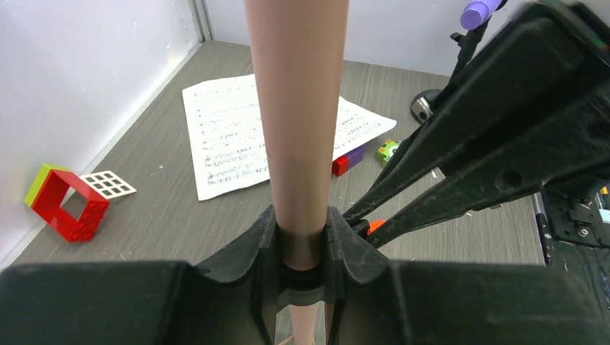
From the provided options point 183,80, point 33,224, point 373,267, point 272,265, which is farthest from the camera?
point 183,80

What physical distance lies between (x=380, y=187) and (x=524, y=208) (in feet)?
1.438

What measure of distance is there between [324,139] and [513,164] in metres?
0.090

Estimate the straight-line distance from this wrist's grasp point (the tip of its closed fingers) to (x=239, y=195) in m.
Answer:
0.350

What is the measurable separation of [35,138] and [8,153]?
0.129ft

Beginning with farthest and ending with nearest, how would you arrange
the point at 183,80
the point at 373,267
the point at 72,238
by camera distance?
1. the point at 183,80
2. the point at 72,238
3. the point at 373,267

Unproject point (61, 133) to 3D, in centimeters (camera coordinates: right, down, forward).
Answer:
(-37.9, -6.4, 47.8)

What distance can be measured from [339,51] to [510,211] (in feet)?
1.680

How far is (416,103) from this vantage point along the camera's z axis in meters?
0.593

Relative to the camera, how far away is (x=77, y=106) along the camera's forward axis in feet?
1.619

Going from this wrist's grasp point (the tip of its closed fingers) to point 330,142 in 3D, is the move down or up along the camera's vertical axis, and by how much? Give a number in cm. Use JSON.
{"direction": "up", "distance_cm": 2.6}

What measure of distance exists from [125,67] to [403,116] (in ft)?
1.744

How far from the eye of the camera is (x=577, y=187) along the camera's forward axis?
1.470 ft

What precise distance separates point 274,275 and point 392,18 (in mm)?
662

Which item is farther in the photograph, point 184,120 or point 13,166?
point 184,120

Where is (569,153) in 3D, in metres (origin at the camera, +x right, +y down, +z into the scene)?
(0.096, -0.008, 0.111)

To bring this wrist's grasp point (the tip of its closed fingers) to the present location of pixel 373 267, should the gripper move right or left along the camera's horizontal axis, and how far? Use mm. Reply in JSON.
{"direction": "right", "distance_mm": 19}

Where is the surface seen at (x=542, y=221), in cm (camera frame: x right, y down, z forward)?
(35.2, 6.9, 45.5)

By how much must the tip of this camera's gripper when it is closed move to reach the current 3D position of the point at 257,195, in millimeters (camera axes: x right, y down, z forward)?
(-72, 15, 335)

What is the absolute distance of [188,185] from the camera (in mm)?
497

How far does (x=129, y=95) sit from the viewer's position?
594 millimetres

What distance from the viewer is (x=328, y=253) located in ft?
0.330

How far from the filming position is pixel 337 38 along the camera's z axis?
61mm

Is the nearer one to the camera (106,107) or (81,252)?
(81,252)

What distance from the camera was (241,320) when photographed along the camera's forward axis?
0.061 m

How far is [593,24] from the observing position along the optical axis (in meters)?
0.110

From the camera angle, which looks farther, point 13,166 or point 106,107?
point 106,107
